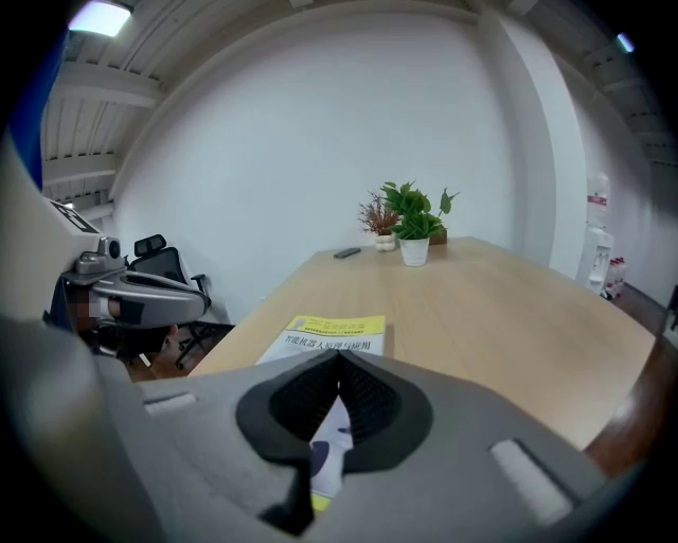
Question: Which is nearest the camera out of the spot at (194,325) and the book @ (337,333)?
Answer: The book @ (337,333) is closer to the camera.

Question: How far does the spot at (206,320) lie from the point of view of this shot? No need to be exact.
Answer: Approximately 1.50 meters.

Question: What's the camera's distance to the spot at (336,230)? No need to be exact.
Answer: The spot at (336,230) sits about 0.97 meters away.

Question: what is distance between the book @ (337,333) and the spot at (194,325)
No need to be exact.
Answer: I'd say 2.27 meters.

